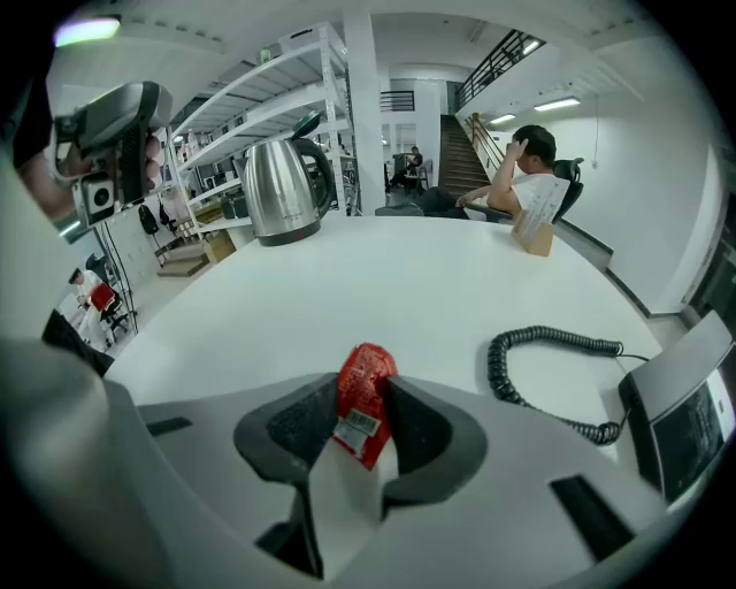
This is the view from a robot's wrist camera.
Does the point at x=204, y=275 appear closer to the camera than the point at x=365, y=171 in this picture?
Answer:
yep
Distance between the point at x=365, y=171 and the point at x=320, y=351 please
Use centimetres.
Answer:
approx. 171.1 cm
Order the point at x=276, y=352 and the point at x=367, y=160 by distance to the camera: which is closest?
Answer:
the point at x=276, y=352
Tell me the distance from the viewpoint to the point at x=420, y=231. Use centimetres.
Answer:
approx. 33.5 cm
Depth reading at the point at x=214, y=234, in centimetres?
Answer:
approx. 170.1 cm
